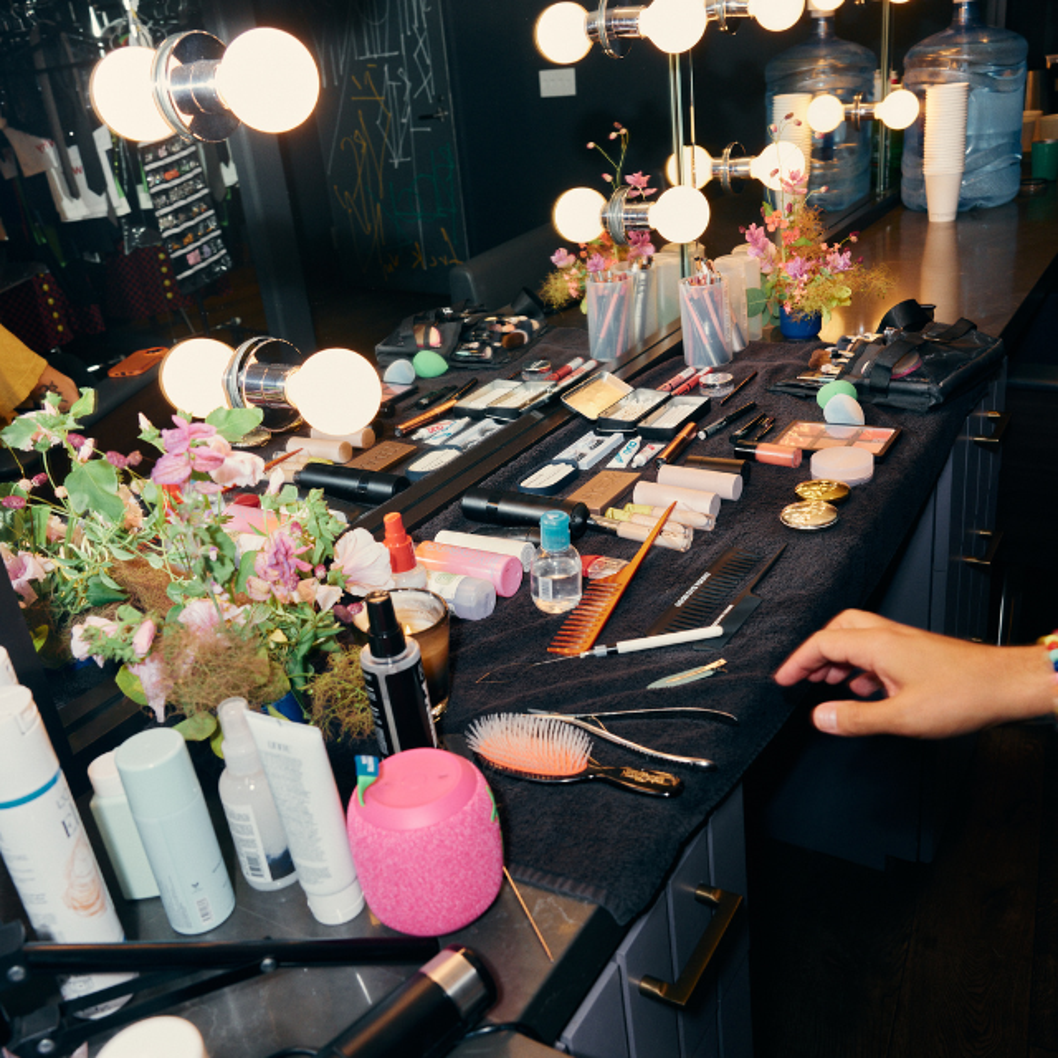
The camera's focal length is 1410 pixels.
Prompt: Need the white skincare tube at column 309, row 815's length. (Unit: metres)
Response: 0.16

Prompt: Not the length, the width: how wide is the white plastic bottle at column 176, row 829, in metres?
Response: 0.05

Prompt: distance from camera to the white skincare tube at column 309, row 815, in metres?
Response: 1.09

Prompt: Distance between the white skincare tube at column 309, row 815 and the white plastic bottle at column 176, row 829 please
(Unit: metres)
Response: 0.10

Prompt: What would a ruler say the makeup case at column 926, row 377 is, lengthwise, in metres?
Response: 0.32

Prompt: The white plastic bottle at column 176, row 829 length, in metres?
Response: 0.16

